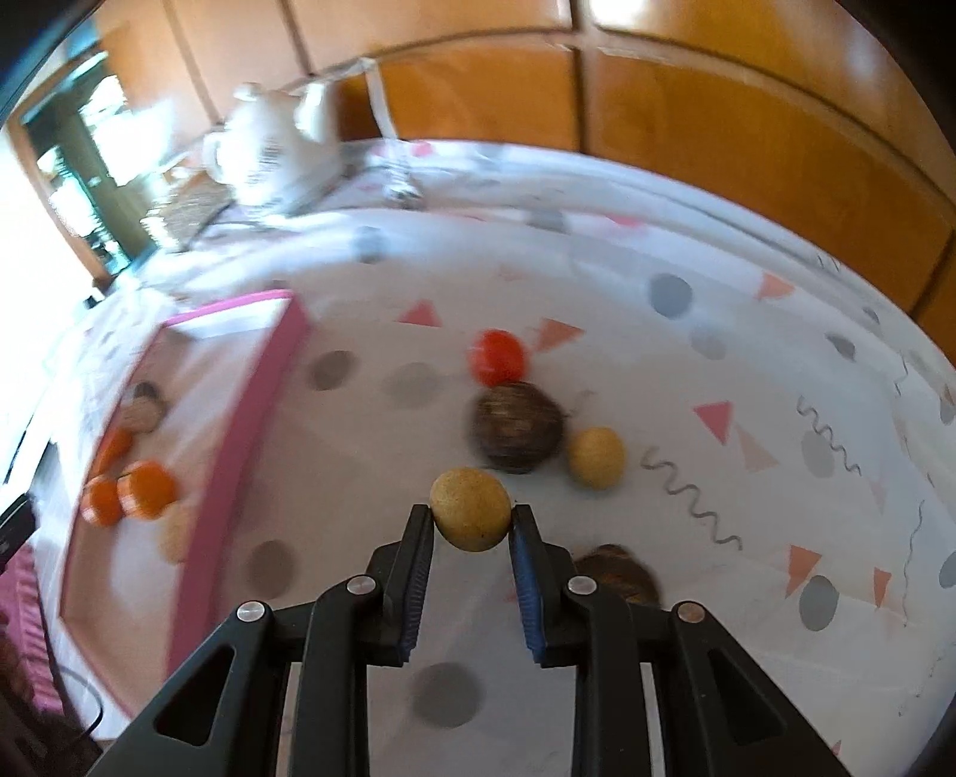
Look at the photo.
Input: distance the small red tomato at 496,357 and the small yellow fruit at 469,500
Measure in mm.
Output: about 89 millimetres
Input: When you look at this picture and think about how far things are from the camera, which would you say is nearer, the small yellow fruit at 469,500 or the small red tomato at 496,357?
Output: the small yellow fruit
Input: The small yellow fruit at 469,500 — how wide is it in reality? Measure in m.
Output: about 0.025 metres
